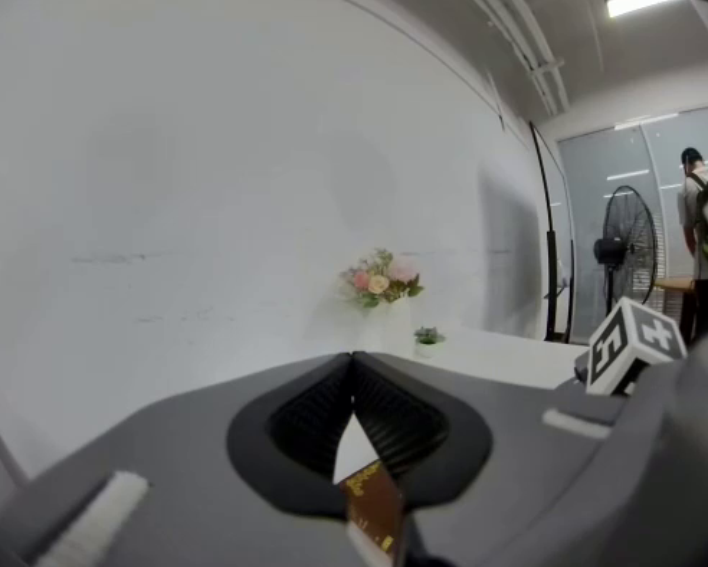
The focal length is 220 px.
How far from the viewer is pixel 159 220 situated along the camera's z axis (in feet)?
1.020

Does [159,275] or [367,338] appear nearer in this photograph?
[159,275]

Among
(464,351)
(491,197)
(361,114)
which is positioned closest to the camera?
(361,114)

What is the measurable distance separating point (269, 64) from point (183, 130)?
305mm

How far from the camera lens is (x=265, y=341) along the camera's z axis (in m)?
0.450

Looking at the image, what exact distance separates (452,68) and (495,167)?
2.257ft

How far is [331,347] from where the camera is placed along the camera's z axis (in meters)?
0.543

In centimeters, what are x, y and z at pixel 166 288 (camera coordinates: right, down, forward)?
(-35.3, 2.1, 33.2)

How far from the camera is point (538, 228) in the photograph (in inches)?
70.19

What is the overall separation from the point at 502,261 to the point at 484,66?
188.3 cm

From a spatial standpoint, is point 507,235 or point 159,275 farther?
point 507,235

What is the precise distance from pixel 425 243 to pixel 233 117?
0.674 meters

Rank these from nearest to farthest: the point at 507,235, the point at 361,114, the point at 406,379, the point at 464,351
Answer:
1. the point at 406,379
2. the point at 361,114
3. the point at 464,351
4. the point at 507,235

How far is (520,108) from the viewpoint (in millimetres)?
1884

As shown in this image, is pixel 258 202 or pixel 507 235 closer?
pixel 258 202

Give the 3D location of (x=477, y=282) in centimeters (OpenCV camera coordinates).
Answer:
(57.8, 0.9, 95.7)

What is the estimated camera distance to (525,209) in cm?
149.4

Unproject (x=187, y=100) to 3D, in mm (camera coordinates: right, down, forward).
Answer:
(-364, -388, 292)

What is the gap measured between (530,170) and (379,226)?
231.1cm

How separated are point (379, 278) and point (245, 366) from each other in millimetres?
341

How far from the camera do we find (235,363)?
41.5 cm

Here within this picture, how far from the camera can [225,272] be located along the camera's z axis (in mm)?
394

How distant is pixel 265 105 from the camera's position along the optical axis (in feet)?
1.277
